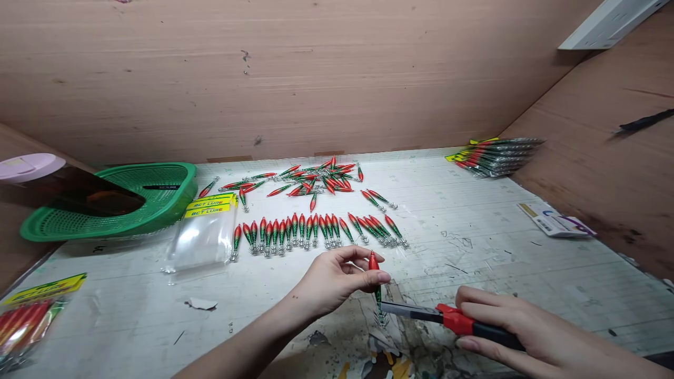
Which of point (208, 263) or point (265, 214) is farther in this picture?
point (265, 214)

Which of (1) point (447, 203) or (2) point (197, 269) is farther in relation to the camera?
(1) point (447, 203)

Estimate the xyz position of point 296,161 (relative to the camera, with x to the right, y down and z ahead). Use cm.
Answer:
(-10.9, -12.0, 52.1)

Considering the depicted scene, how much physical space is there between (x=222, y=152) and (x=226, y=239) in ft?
1.002

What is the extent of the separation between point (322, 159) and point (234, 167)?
27.9 cm

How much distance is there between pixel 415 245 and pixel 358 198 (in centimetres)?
19.2

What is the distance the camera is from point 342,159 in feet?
1.763

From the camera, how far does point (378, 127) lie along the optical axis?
0.442 metres

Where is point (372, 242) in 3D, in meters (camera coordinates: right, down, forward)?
(0.090, 0.150, 0.359)

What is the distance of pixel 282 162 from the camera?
522 mm

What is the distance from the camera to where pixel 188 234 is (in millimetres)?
368

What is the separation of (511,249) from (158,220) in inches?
30.07

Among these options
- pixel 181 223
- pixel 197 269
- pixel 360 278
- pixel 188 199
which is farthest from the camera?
pixel 188 199

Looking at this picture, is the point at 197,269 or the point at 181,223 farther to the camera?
the point at 181,223

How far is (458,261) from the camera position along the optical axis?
33.6 cm

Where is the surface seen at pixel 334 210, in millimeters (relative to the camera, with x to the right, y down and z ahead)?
(7, 70, 423)

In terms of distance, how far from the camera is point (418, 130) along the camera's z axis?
18.56 inches

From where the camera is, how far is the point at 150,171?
46.0 centimetres

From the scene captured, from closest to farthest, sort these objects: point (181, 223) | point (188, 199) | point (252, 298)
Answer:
point (252, 298), point (181, 223), point (188, 199)

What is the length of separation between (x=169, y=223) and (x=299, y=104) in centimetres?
47.4

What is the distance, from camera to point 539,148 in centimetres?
43.0

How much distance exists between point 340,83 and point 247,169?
0.398 m

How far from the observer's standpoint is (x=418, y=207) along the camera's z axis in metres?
0.436
